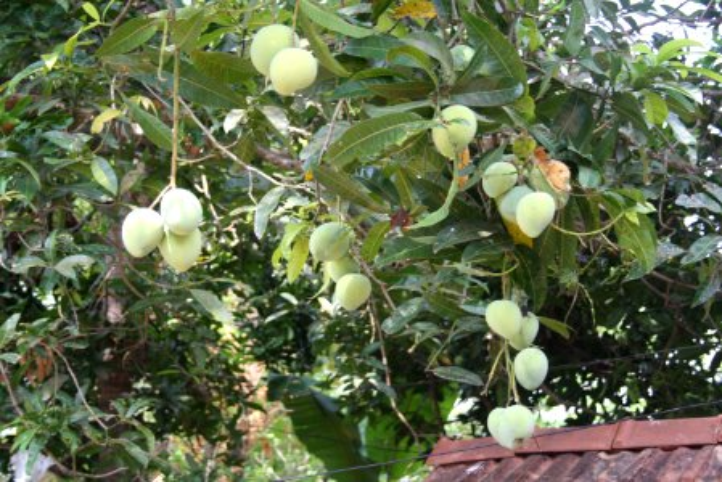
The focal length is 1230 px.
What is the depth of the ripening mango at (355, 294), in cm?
186.6
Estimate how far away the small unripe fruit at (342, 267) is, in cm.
193.1
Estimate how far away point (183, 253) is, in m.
1.48
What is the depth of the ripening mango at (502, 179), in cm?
165.7
